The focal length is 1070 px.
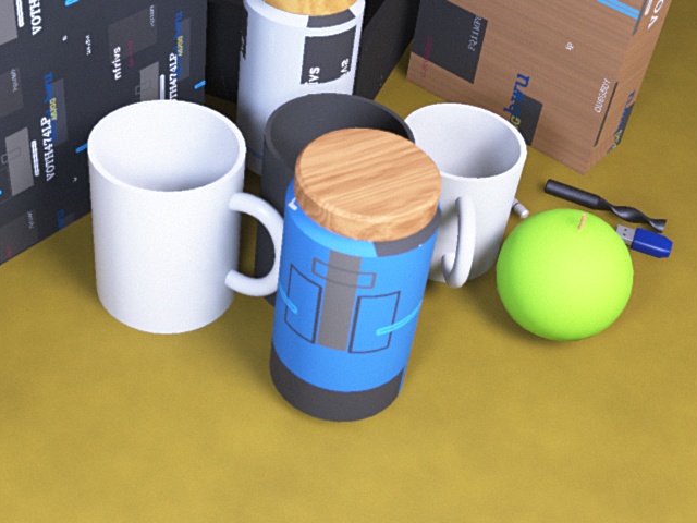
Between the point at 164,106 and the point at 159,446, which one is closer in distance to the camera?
the point at 159,446

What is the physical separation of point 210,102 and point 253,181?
9.0 centimetres

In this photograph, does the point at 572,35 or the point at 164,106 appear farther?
the point at 572,35

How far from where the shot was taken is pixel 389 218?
473mm

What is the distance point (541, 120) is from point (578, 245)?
18.6cm

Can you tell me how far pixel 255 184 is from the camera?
0.70 metres

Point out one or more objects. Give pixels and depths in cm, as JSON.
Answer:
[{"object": "mug", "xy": [172, 235], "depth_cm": 55.2}, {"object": "jar", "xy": [352, 271], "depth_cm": 48.8}]

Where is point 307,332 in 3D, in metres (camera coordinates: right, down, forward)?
(-0.020, 0.035, 0.525)

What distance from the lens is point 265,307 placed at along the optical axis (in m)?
0.62

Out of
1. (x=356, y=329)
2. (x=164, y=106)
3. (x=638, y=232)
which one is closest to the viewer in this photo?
(x=356, y=329)

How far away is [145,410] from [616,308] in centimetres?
26.4

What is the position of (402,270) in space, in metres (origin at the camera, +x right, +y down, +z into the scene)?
(0.025, 0.004, 0.495)

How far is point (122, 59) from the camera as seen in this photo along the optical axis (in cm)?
61.7

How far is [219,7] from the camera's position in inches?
28.35

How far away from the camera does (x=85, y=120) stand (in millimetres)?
618

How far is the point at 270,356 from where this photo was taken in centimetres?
57.9

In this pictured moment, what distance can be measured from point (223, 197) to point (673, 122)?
413 mm

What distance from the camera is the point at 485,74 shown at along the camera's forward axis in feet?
2.51
